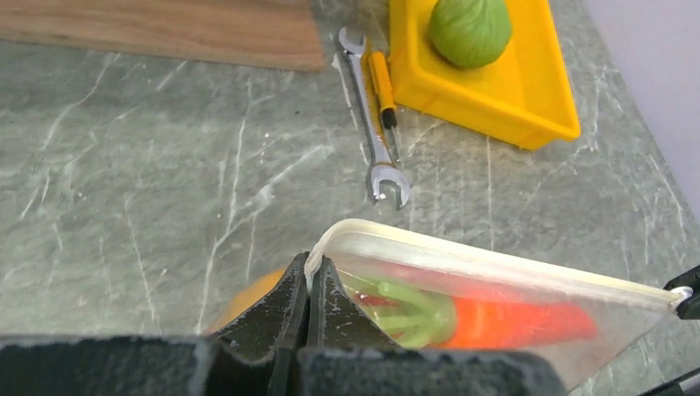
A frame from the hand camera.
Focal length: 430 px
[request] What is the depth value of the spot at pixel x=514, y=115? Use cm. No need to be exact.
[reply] About 49 cm from the camera.
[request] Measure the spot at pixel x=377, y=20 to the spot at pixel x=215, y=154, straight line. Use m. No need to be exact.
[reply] approx 0.30 m
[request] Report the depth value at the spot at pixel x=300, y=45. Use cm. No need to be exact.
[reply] That's 45 cm.
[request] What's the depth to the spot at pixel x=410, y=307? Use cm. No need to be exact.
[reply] 19 cm, roughly.
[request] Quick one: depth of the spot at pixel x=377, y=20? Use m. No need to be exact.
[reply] The camera is 0.55 m from the spot at pixel x=377, y=20.
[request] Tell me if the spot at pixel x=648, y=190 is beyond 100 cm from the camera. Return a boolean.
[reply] false
